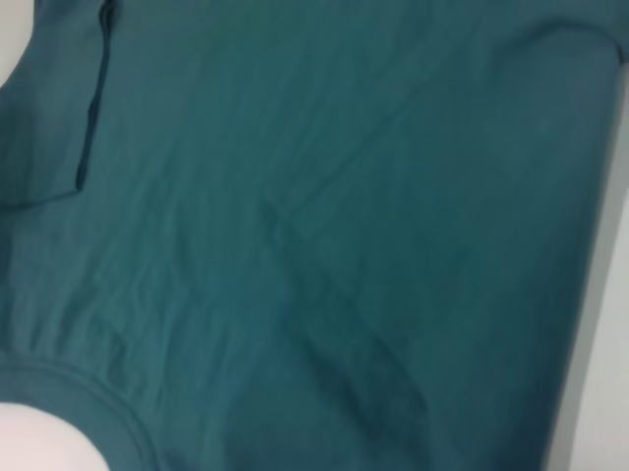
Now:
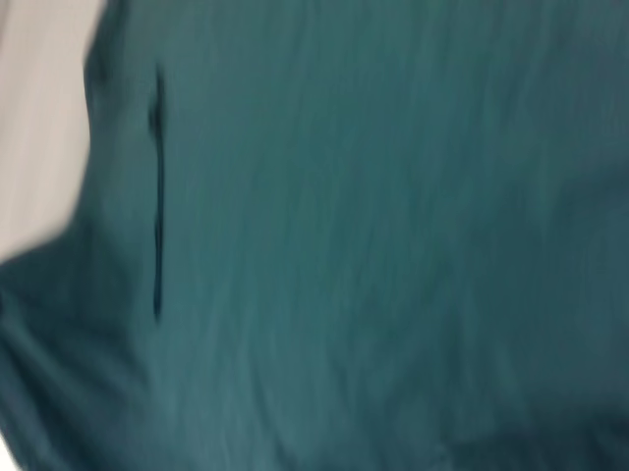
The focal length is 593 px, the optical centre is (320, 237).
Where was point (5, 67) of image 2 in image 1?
out of view
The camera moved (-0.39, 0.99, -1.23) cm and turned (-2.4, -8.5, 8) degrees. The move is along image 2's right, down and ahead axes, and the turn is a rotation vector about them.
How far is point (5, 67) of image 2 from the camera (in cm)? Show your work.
Match in image 1: out of view, so can't triangulate
Estimated depth ~ 77.3 cm
